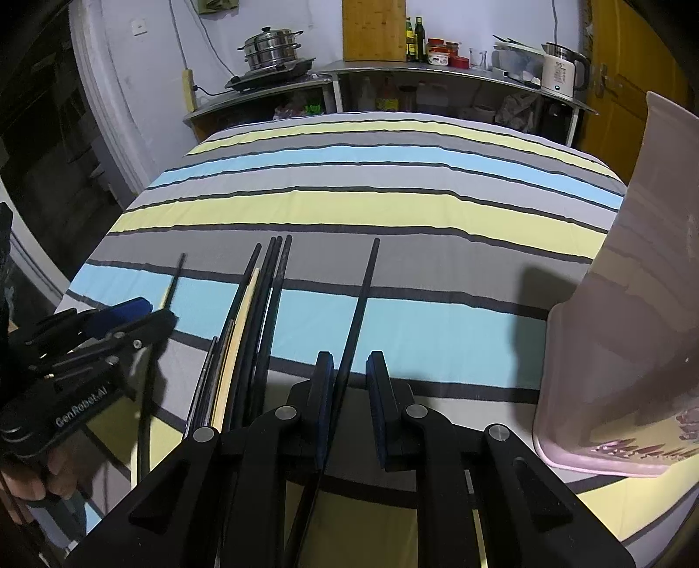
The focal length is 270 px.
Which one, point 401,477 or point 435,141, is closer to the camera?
point 401,477

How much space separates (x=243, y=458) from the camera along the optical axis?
0.055 m

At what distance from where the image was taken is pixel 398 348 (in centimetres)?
12.9

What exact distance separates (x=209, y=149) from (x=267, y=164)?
0.189 meters

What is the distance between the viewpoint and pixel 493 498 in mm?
43

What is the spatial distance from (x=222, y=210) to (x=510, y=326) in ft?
0.823

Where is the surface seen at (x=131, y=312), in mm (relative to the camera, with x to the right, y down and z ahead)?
(-158, 14, 150)

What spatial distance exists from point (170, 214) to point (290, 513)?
0.300 meters

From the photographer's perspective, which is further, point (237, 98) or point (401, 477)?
point (237, 98)

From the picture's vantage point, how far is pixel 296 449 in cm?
6.3

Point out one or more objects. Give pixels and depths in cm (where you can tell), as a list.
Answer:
- kettle [559,72]
- single black chopstick [363,302]: 14.7 cm
- pink plastic container [621,350]

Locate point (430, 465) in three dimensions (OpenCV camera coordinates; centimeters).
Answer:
(2.0, 4.2, 5.3)

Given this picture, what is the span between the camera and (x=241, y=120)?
1048 millimetres

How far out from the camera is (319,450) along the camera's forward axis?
0.212 feet

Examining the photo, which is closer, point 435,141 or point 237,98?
point 435,141

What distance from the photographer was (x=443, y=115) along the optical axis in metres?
1.046

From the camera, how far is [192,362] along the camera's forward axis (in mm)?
137

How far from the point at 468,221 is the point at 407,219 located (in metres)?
0.045
